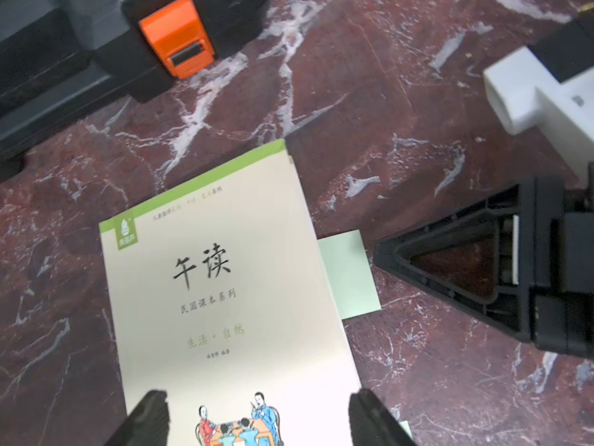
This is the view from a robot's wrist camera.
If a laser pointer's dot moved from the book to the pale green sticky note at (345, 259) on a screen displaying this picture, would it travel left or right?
right
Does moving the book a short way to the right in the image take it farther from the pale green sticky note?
no
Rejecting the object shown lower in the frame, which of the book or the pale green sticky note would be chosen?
the pale green sticky note
